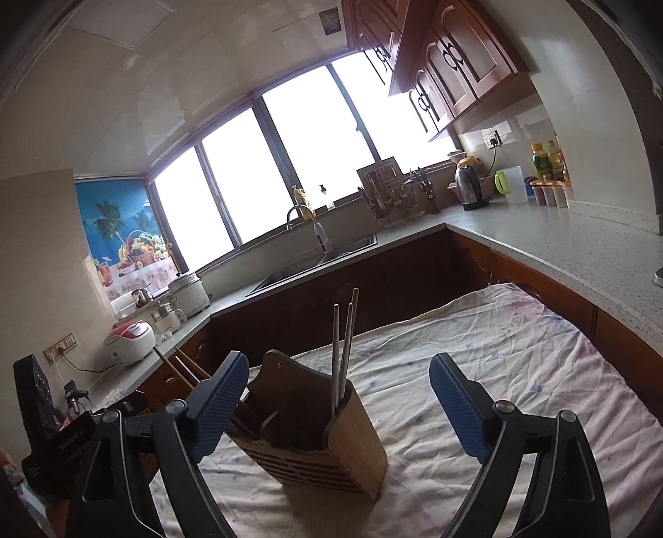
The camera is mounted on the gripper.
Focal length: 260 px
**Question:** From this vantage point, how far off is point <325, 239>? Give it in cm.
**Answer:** 163.7

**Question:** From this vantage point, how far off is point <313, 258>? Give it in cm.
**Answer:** 172.2

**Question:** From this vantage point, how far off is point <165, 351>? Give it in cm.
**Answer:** 105.4

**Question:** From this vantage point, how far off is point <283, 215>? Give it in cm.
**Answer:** 197.9

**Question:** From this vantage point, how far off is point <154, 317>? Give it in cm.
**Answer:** 133.0

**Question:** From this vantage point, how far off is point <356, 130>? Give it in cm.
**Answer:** 169.5

